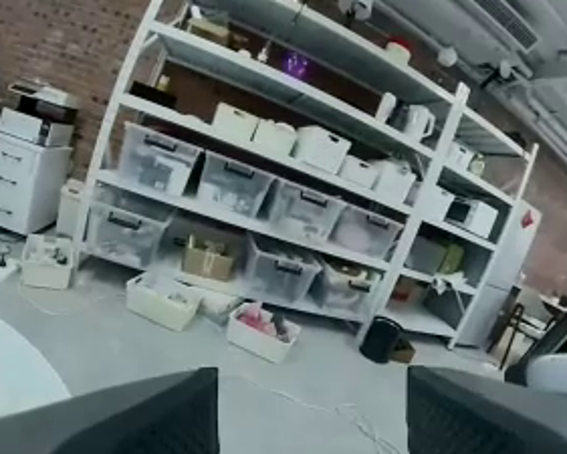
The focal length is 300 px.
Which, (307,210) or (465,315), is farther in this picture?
(465,315)

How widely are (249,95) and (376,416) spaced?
2.110 meters

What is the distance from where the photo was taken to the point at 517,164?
2705mm

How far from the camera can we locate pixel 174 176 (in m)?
1.564

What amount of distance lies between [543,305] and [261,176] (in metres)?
2.947

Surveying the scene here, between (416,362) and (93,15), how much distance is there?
338.4 centimetres

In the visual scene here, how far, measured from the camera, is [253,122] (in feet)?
5.477

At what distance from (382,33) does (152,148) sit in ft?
6.522

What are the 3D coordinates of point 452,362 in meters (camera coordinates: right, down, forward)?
(1.318, 1.085, 2.077)

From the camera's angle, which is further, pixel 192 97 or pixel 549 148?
pixel 549 148

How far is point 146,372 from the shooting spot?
1.123 meters

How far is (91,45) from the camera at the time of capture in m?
1.819

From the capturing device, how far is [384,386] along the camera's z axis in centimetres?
155.4

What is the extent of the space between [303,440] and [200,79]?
2.155m

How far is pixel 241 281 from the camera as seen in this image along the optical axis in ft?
6.188

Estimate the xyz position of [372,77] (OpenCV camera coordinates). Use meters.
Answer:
(0.613, -1.064, 1.968)

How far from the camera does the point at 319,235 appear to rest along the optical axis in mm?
1807

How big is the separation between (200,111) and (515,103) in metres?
2.908

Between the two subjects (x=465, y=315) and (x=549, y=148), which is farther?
(x=549, y=148)

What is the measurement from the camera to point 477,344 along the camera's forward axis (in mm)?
2439

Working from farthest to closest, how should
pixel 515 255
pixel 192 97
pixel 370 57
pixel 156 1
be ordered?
pixel 515 255 → pixel 192 97 → pixel 370 57 → pixel 156 1

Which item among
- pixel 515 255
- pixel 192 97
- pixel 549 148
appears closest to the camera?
pixel 192 97

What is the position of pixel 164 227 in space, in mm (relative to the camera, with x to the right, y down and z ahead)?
(-612, 1, 1534)
